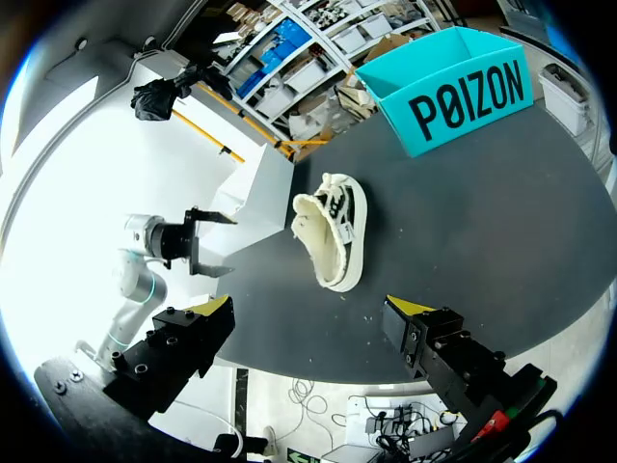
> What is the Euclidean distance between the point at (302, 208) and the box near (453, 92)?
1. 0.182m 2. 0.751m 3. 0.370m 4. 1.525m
3
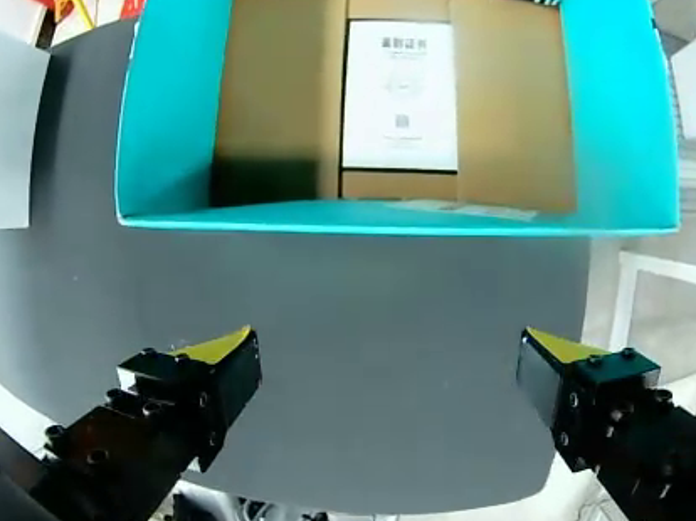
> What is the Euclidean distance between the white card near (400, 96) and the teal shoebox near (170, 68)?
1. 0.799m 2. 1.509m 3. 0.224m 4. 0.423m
3
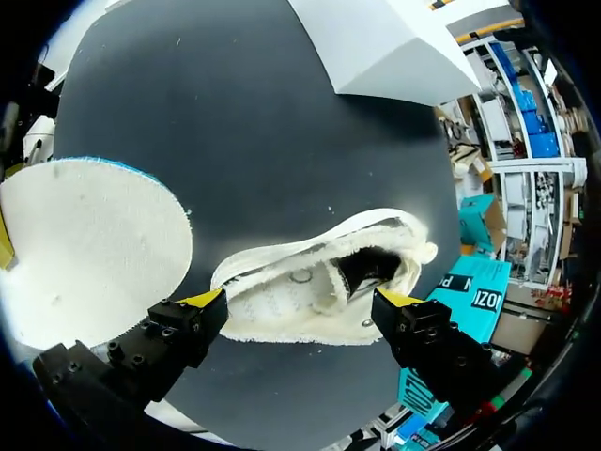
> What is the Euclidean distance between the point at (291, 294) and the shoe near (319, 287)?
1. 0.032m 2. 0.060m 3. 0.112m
1
